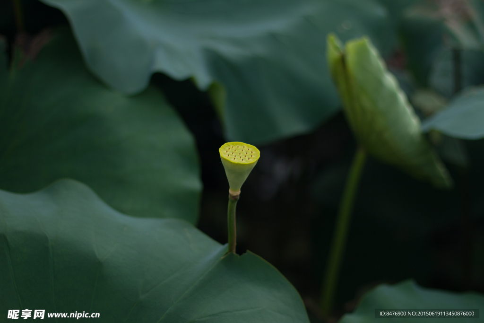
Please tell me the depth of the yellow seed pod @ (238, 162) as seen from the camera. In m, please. 0.420 m
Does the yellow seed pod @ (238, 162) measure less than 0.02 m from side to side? no
